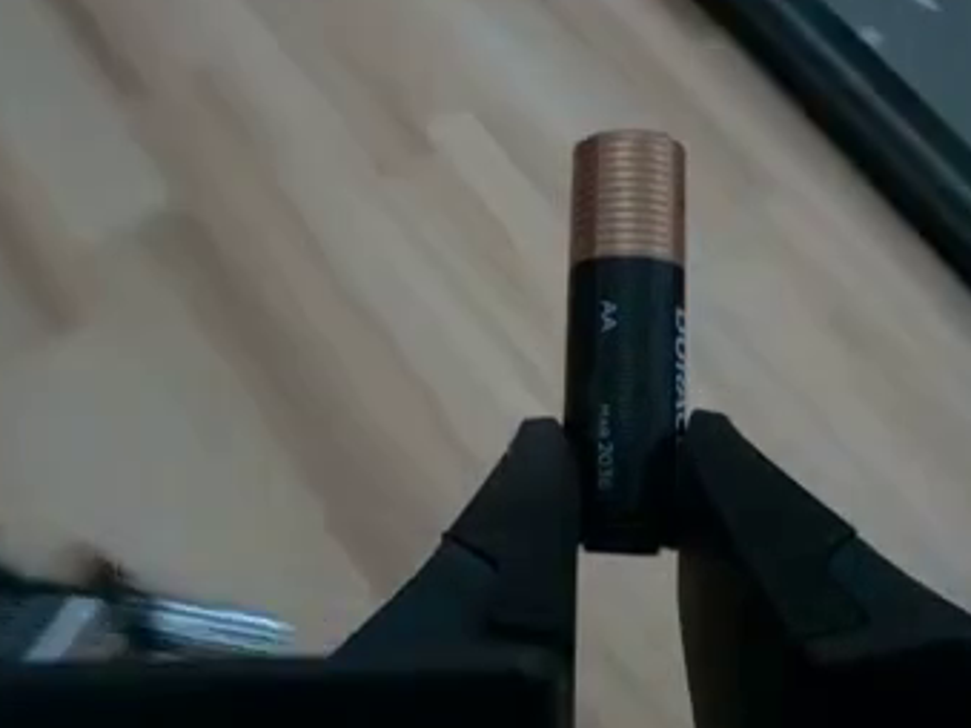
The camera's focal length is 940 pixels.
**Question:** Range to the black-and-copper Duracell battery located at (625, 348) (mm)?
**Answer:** I'd say 103 mm.

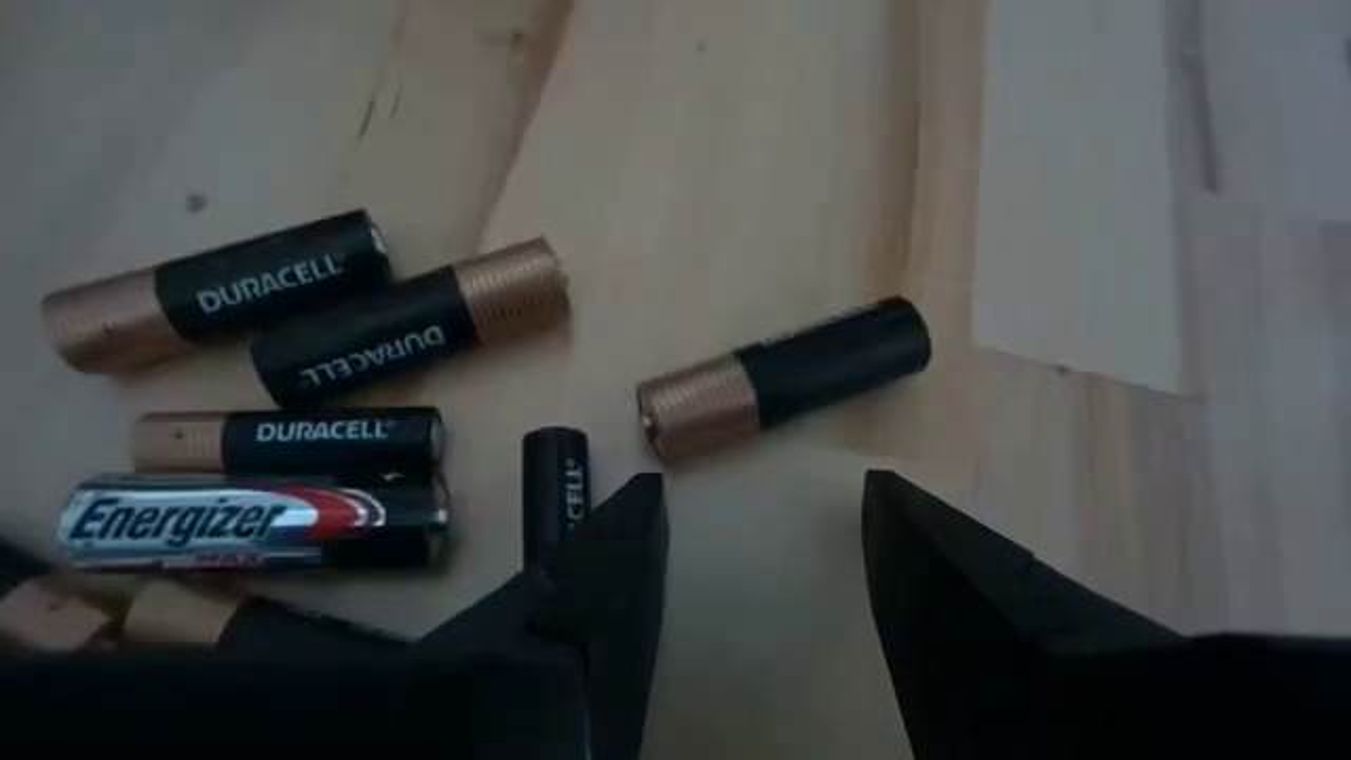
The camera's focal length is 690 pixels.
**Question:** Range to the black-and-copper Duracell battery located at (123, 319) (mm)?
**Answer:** I'd say 104 mm.

